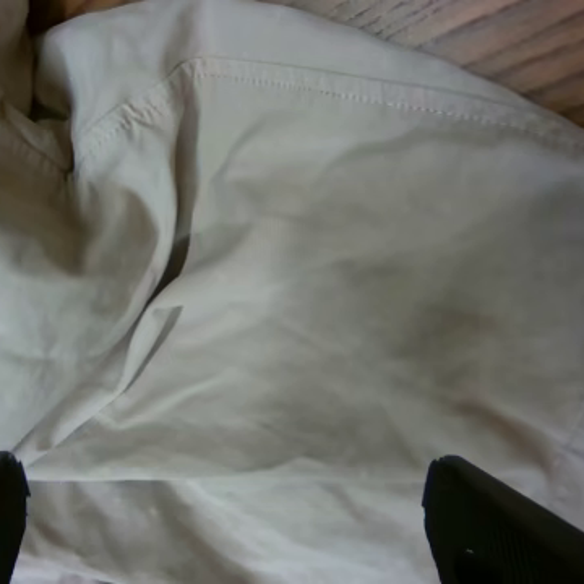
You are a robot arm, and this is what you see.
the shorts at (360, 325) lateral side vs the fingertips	right
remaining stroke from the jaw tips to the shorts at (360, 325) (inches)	3.2
